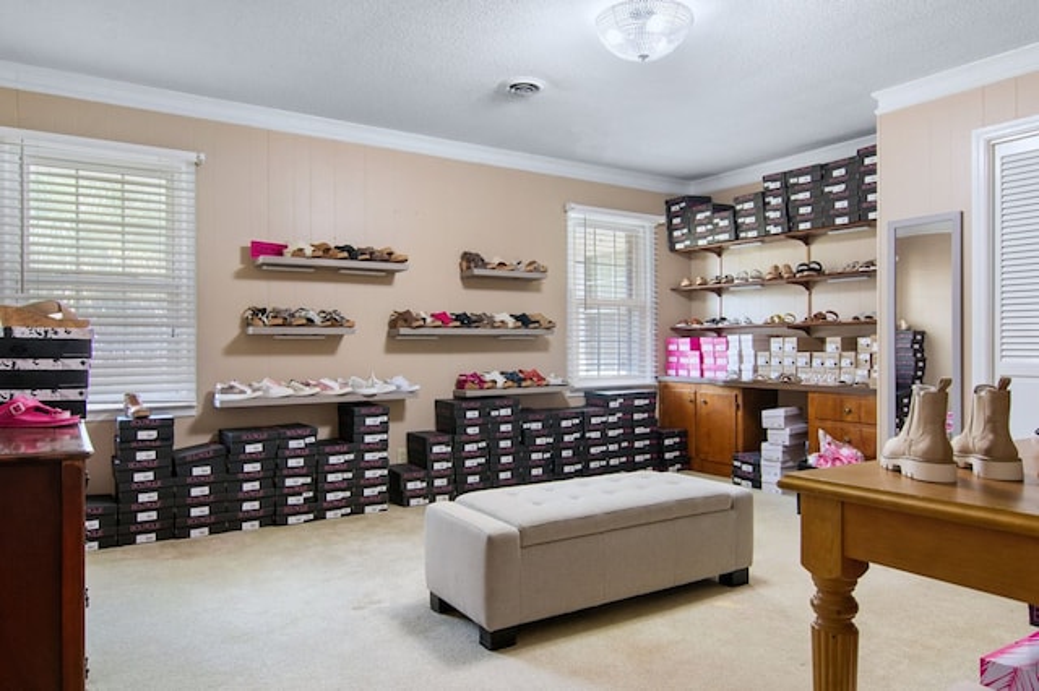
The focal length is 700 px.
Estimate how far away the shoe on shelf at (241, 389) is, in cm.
453.9
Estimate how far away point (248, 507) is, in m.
4.38
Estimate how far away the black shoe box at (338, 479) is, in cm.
468.8
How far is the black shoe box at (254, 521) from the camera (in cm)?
437.5
